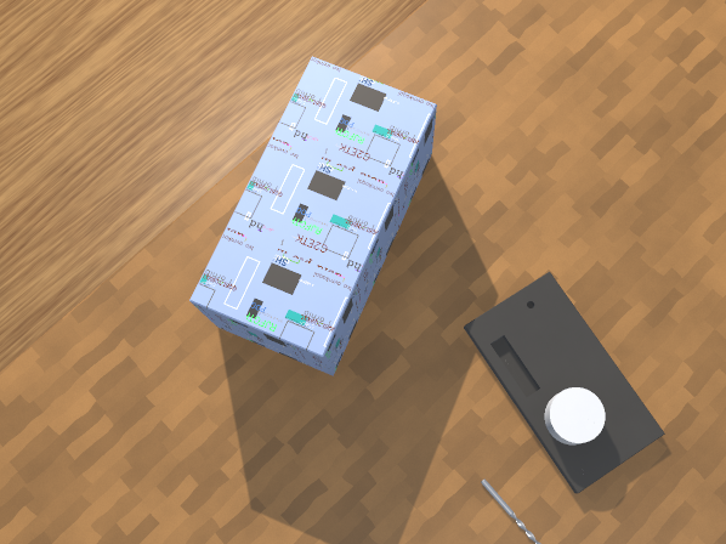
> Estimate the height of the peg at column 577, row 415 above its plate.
1.8 cm
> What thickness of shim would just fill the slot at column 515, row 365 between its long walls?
1.1 cm
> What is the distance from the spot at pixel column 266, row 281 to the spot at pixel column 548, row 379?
19.5 cm
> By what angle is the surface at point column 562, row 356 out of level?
0 degrees
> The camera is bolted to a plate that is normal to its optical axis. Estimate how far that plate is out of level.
16 degrees
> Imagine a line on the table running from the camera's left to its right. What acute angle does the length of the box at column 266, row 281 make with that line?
66 degrees
